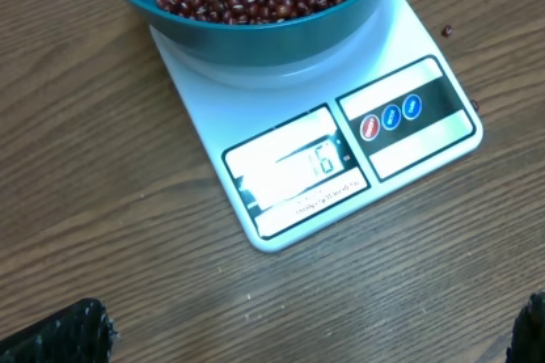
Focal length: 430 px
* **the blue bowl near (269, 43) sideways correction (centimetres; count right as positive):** -2.1
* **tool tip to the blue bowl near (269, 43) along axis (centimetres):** 12.0
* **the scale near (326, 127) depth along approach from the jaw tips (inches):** 6.4
